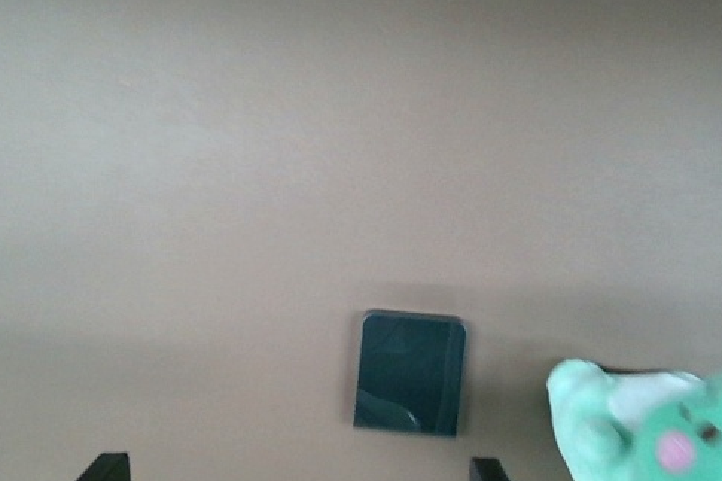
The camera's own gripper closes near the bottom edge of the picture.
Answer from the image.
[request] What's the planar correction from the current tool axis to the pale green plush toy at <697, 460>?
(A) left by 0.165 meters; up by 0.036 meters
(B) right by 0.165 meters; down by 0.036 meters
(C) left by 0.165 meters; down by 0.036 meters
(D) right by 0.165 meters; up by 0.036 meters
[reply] B
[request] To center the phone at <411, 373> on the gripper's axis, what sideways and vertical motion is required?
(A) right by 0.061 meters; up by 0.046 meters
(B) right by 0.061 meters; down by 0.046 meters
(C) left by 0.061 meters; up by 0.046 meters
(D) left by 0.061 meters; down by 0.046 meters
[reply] B
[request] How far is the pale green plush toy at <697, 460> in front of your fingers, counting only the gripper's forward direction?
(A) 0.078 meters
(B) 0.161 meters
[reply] A
